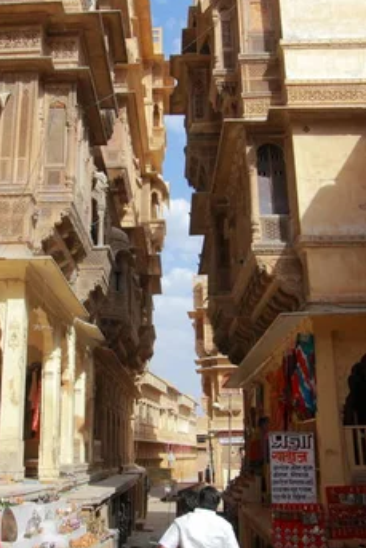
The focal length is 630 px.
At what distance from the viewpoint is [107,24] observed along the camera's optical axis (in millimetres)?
16039

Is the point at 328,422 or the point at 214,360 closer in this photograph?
the point at 328,422

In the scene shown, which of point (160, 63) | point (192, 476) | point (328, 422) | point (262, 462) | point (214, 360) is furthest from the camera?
point (192, 476)

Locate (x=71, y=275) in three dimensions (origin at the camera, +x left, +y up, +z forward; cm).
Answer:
(263, -3, 1465)

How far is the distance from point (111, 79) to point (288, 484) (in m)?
10.3

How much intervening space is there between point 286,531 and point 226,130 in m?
8.51

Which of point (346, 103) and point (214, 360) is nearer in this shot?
point (346, 103)

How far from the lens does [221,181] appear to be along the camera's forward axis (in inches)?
683

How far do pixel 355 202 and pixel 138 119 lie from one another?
14.9 m

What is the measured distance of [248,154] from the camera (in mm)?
13683

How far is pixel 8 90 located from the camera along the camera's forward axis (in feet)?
42.2

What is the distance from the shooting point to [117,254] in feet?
73.6

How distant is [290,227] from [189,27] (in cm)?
1080

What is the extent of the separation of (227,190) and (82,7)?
6.22m

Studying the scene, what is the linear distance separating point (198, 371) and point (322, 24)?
31080 millimetres

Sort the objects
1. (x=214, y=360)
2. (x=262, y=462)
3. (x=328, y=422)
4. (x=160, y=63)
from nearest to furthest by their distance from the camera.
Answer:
(x=328, y=422) → (x=262, y=462) → (x=160, y=63) → (x=214, y=360)

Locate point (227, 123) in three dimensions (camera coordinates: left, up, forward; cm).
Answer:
(-99, 337, 1403)

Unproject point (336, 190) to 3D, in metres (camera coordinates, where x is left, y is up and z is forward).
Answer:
(-3.09, 1.69, 12.80)

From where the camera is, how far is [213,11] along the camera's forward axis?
16.5m

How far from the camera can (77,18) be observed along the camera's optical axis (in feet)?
43.6

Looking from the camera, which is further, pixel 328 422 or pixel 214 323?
pixel 214 323

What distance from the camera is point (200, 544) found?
5.42m

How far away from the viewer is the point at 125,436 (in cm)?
3031
